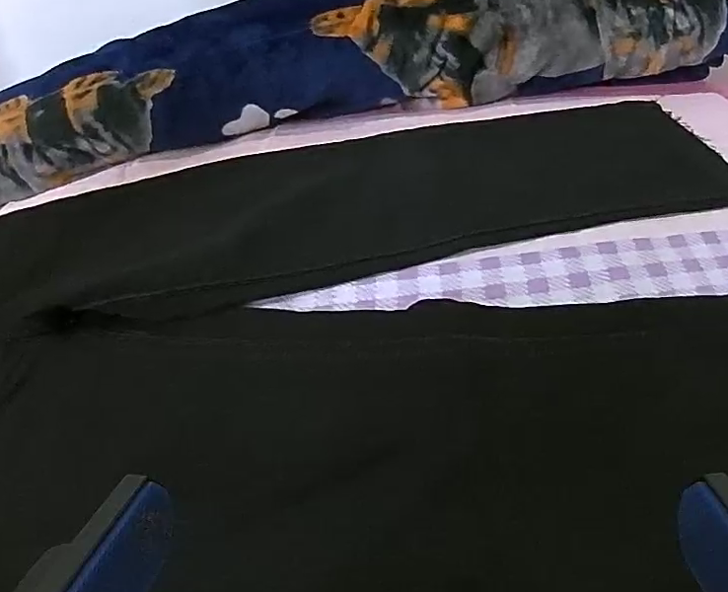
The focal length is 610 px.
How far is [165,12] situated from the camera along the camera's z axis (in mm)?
610

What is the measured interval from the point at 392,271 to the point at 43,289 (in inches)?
9.91

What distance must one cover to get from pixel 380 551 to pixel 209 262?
237 millimetres

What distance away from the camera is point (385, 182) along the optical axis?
45.7cm

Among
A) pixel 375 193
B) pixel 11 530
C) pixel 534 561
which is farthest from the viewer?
pixel 375 193

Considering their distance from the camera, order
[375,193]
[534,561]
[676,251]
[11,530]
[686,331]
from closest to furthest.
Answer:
[534,561]
[11,530]
[686,331]
[676,251]
[375,193]

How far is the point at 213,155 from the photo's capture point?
0.552 meters

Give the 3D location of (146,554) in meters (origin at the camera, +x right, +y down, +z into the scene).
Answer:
(-0.040, 0.046, 0.098)

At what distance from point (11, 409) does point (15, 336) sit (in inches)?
2.61

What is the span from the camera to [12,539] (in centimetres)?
25.0

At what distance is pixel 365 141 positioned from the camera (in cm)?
51.4

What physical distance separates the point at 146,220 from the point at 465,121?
0.284 m

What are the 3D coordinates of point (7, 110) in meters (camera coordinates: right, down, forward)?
(-0.376, -0.191, 0.537)

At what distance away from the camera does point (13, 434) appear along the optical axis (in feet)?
1.012

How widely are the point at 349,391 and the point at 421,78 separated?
34.5cm

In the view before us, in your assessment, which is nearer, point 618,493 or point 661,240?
point 618,493

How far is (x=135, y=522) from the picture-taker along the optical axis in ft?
0.312

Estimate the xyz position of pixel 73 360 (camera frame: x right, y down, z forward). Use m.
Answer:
(-0.181, 0.039, 0.346)

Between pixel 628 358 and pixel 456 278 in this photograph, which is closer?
pixel 628 358

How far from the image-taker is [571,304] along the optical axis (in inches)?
12.86

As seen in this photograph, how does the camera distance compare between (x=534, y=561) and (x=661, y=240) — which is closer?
(x=534, y=561)

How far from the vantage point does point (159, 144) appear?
55.8cm

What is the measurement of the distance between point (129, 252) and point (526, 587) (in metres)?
0.352
